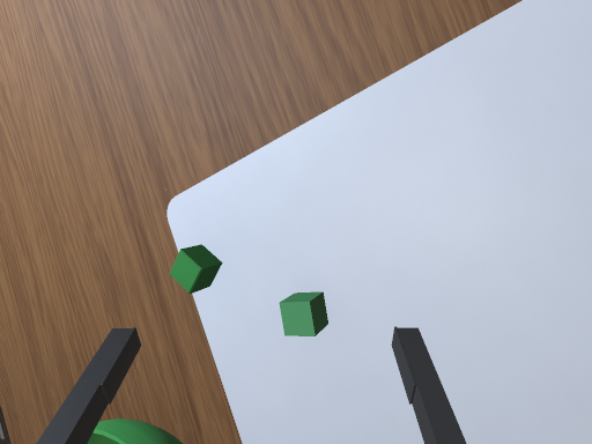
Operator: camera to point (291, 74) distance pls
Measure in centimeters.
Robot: roughly 17.5 centimeters
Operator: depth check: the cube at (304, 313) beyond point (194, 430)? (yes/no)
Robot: no
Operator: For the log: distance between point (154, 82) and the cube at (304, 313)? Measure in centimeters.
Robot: roughly 17.5 centimeters
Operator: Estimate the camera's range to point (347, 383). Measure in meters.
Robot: roughly 0.175 meters
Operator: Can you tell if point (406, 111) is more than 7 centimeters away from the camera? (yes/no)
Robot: yes
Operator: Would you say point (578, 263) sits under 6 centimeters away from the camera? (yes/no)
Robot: no
